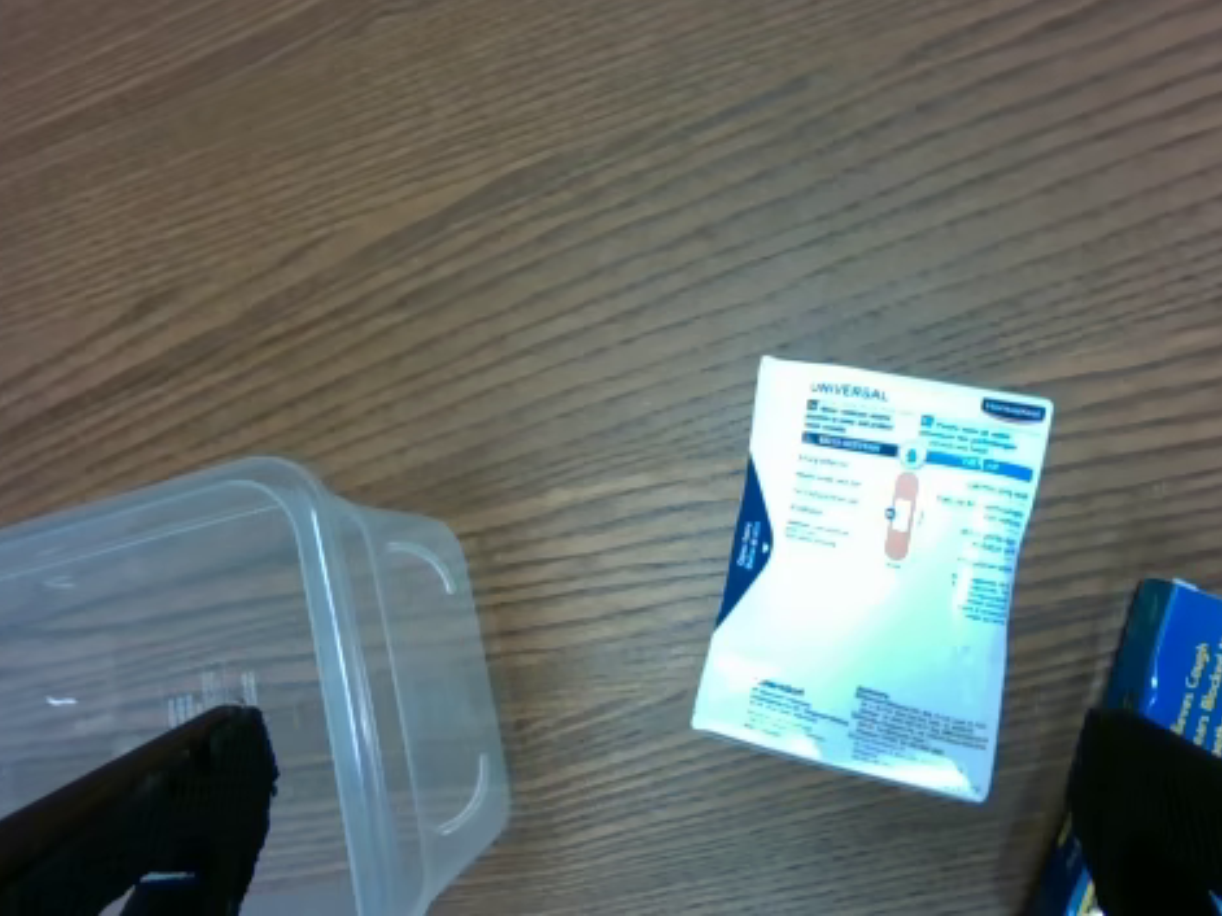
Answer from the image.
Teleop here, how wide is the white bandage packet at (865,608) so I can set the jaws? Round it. 7 cm
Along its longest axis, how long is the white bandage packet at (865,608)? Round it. 11 cm
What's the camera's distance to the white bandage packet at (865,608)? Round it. 23 cm
